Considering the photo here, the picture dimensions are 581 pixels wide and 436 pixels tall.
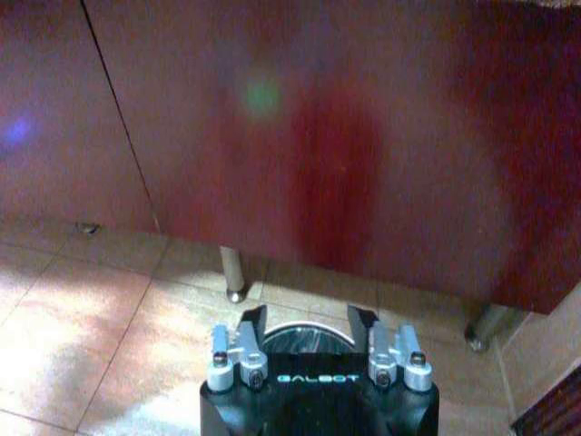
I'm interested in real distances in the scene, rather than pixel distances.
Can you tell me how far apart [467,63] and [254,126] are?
278 mm

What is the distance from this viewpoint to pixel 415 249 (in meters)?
0.508

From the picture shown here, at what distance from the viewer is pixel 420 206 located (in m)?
0.457

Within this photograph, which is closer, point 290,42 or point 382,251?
point 290,42

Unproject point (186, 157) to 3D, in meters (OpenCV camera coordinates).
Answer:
(-0.178, -0.084, 0.493)

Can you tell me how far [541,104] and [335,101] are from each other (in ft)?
0.801

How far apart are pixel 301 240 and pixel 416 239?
0.649 ft

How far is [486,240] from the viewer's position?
0.468 metres

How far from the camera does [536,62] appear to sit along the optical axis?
1.078 feet

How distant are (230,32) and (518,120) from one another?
0.368 metres

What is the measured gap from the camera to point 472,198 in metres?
0.431

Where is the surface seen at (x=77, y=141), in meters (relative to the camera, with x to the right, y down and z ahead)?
(-0.381, -0.110, 0.519)

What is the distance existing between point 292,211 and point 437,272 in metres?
0.272

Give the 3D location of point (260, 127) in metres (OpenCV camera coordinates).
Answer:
(-0.048, -0.107, 0.436)

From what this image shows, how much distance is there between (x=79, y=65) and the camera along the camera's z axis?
1.428 feet

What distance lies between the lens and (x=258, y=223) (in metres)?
0.547

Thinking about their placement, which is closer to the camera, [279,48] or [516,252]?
[279,48]

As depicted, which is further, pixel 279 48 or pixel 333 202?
pixel 333 202

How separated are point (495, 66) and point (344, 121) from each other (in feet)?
0.583

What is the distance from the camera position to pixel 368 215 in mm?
486

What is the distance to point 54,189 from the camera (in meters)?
0.610
